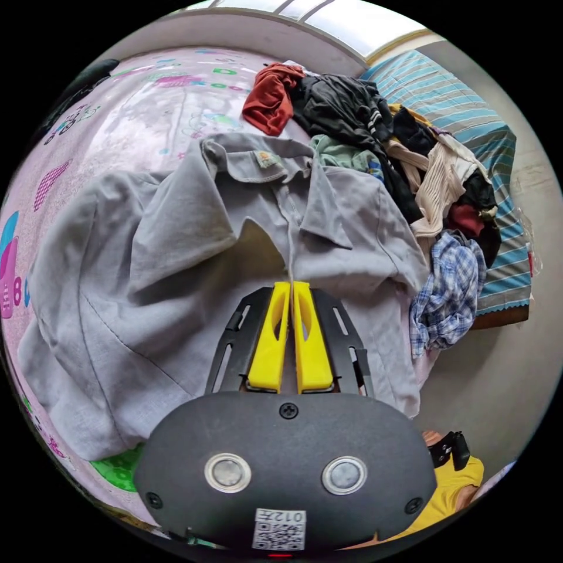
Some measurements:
Prompt: If you measured from the camera, would the spot at <218, 282> or the spot at <403, 380> be closer? Tell me briefly.
Response: The spot at <218, 282> sits closer.

Prompt: Which one is more distant from the lens: the spot at <307, 278> or the spot at <393, 255>? Tell me briefly.
Response: The spot at <393, 255> is more distant.

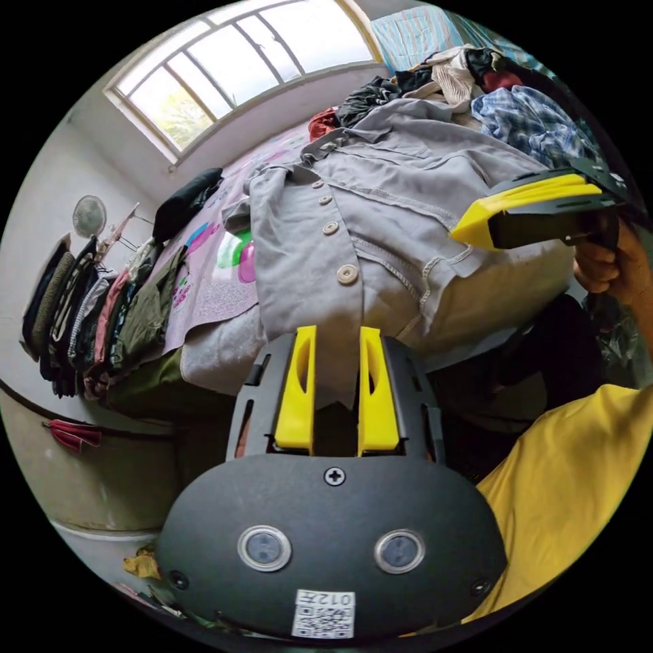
Prompt: If you measured from the camera, would the spot at <336, 354> or the spot at <272, 236> be closer? Tell me briefly.
Response: The spot at <336, 354> sits closer.

Prompt: Which one is more distant from the lens: the spot at <366, 238> or the spot at <198, 283>? Tell me briefly.
Response: The spot at <198, 283> is more distant.

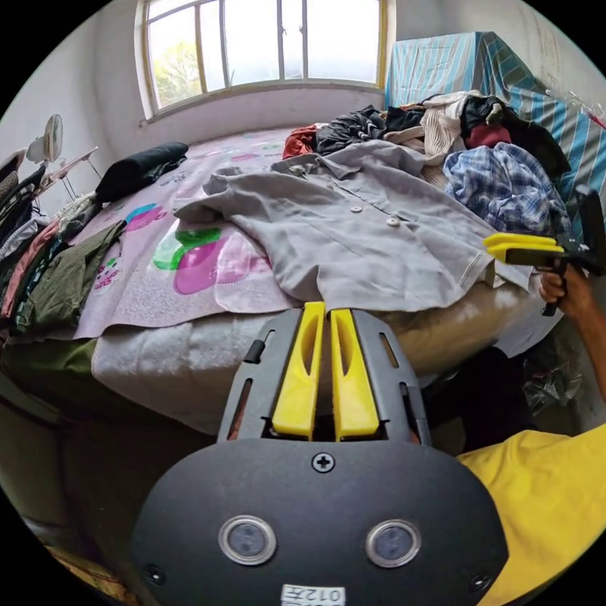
Prompt: If you measured from the camera, would the spot at <325, 168> or the spot at <270, 363> be closer? Tell me briefly.
Response: The spot at <270, 363> sits closer.

